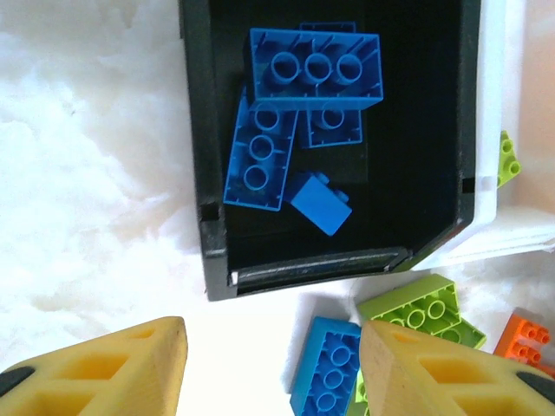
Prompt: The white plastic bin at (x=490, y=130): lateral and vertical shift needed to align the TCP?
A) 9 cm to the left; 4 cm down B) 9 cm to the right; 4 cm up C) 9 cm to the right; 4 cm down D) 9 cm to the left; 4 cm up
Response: B) 9 cm to the right; 4 cm up

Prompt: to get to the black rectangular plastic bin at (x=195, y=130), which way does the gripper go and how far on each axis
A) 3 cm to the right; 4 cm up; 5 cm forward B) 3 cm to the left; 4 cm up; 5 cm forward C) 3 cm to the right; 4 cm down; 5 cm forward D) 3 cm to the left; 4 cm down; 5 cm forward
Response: B) 3 cm to the left; 4 cm up; 5 cm forward

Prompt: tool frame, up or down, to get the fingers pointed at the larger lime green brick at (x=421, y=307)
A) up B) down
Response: B) down

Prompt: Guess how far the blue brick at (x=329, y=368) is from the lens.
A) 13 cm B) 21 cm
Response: B) 21 cm

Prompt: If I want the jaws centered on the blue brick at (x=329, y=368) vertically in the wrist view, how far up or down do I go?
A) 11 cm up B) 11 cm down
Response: B) 11 cm down

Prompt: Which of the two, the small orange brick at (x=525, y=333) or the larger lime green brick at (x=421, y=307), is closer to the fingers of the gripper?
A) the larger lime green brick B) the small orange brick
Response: A) the larger lime green brick

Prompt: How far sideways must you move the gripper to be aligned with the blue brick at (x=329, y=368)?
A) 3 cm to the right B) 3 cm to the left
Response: A) 3 cm to the right

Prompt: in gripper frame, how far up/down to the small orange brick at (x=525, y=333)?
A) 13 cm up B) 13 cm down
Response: B) 13 cm down

